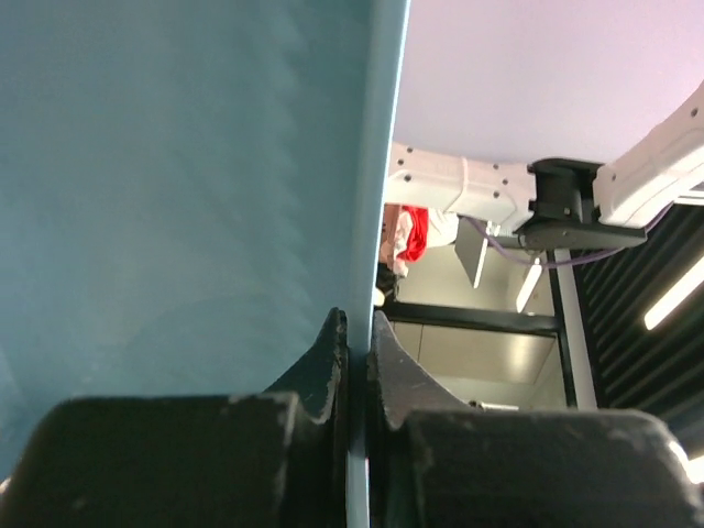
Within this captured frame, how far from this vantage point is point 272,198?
0.183m

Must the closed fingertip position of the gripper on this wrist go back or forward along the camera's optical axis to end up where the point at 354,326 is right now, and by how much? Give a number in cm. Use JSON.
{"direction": "back", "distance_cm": 3.3}

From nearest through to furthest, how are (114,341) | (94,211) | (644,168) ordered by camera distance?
(94,211) → (114,341) → (644,168)

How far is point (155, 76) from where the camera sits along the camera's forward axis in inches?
6.55

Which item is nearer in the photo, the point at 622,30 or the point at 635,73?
the point at 622,30

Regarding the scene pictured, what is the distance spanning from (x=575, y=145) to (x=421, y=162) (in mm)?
514

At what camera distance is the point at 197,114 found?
171 mm

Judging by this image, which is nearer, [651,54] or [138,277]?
[138,277]

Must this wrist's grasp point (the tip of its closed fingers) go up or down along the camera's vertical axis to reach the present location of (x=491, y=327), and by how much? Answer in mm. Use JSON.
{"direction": "down", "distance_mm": 258}

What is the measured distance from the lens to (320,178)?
0.572 ft

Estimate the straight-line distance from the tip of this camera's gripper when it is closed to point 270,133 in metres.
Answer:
0.083

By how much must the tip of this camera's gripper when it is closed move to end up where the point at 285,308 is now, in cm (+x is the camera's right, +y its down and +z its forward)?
(-3.6, 0.2, 5.7)

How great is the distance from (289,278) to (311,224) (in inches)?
1.18

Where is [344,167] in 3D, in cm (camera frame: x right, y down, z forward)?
(-0.5, -3.8, 17.0)

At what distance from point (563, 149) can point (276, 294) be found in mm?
801

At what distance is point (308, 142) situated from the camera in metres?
0.170

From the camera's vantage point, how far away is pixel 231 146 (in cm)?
17.6

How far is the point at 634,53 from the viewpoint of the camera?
66.6cm

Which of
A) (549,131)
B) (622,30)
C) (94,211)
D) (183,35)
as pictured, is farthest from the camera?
(549,131)

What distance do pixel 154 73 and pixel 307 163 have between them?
0.068 meters

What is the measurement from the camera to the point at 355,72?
15.5cm

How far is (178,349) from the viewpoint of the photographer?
22.4 centimetres

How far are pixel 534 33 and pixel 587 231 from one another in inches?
14.60

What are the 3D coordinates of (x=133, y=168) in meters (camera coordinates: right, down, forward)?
(-0.097, -0.041, 0.184)

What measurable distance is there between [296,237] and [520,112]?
28.30 inches

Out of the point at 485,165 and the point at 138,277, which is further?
the point at 485,165

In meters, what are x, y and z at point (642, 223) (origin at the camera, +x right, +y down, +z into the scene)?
(0.311, -0.045, 0.463)
